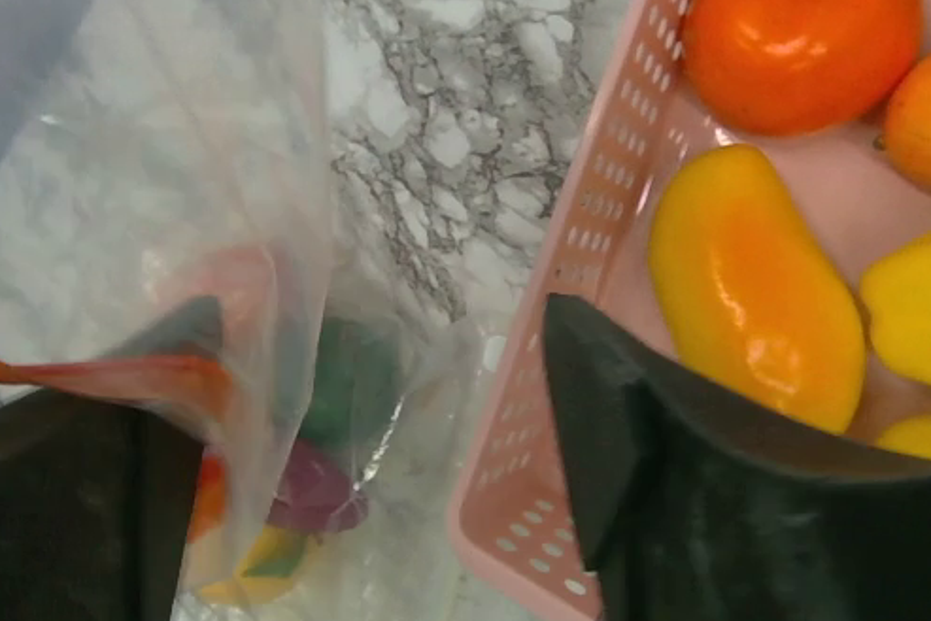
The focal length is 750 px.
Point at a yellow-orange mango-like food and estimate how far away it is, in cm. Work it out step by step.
Position in the image: (760, 310)
Opposite edges: (679, 350), (827, 259)
Size in pixels = sqrt((827 - 679)^2 + (350 - 259)^2) = 174 px
Real size ≈ 6.3 cm
Distance from the camera = focal length * real size / size in pixels = 750 * 6.3 / 174 = 27.2 cm
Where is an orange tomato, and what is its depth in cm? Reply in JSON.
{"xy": [801, 31], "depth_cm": 26.7}
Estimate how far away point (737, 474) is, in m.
0.062
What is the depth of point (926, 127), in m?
0.258
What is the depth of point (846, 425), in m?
0.267
